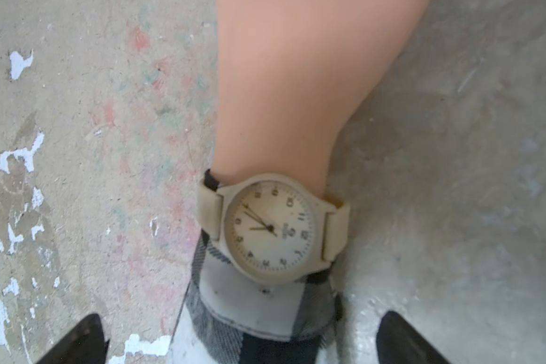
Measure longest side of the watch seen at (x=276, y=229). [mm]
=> 49 mm
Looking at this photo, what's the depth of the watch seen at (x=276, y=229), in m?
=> 0.101 m
